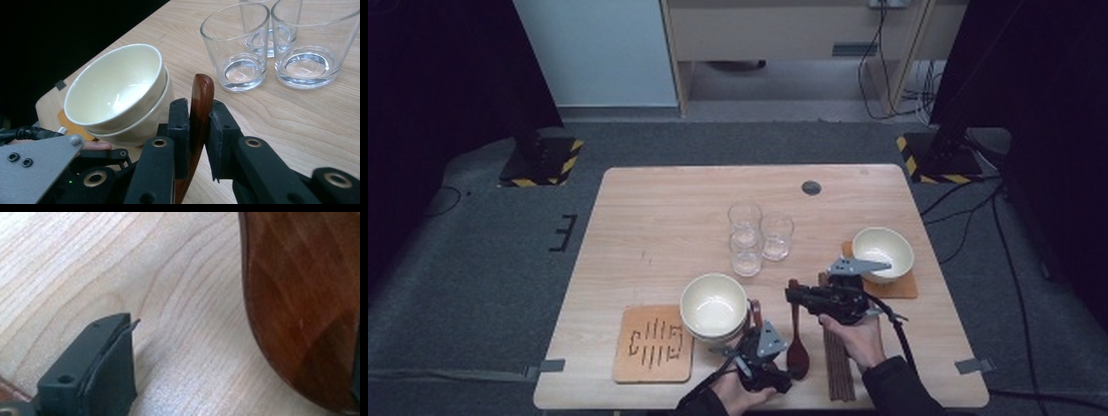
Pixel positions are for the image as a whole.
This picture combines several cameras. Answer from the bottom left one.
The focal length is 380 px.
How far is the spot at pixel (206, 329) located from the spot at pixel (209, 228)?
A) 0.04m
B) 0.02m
A) 0.04m

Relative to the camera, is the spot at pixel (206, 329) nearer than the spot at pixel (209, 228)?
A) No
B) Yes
B) Yes

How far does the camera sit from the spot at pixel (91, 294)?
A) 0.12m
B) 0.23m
A) 0.12m

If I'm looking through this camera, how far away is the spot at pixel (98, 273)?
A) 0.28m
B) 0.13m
B) 0.13m

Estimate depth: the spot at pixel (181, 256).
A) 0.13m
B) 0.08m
A) 0.13m

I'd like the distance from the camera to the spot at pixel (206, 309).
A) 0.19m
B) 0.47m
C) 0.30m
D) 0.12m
D) 0.12m

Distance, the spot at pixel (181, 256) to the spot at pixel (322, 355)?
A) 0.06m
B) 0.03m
A) 0.06m

